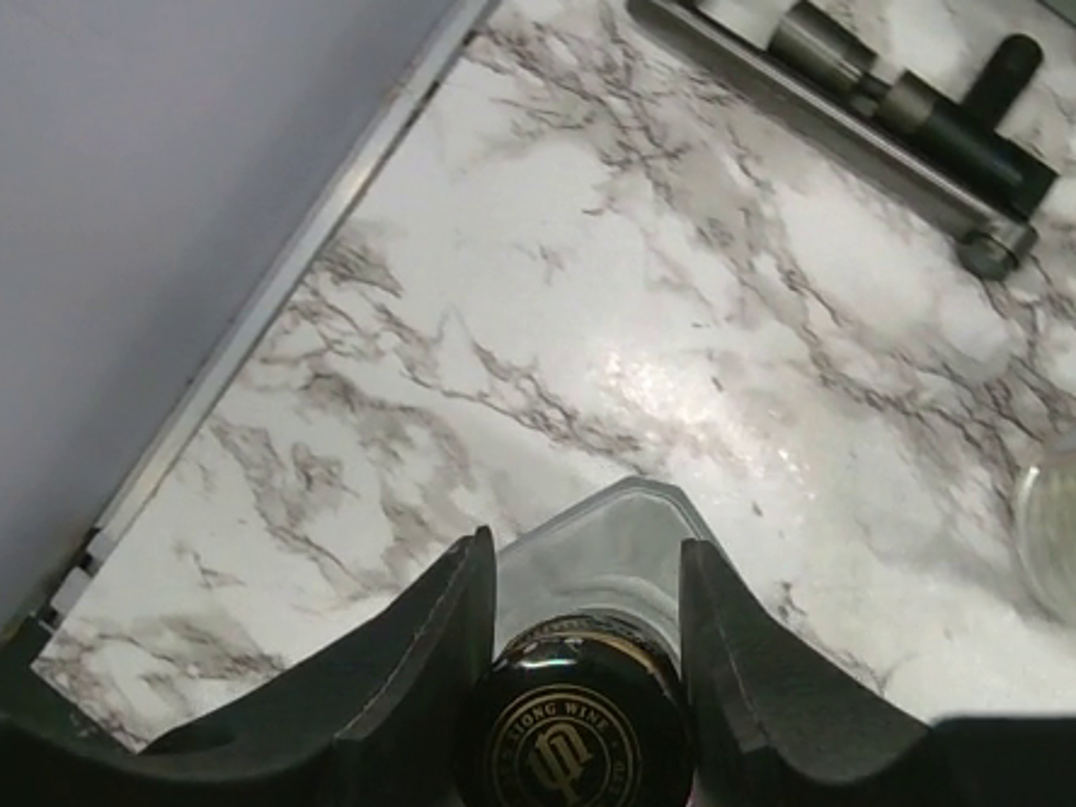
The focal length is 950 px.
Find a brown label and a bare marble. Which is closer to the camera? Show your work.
Brown label: at (561, 764), depth ≈ 10.8 cm
Bare marble: at (599, 275), depth ≈ 40.4 cm
Depths: 10.8 < 40.4
Closer: brown label
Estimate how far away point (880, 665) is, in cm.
37.8
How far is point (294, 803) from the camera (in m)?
0.062
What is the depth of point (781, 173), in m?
0.400
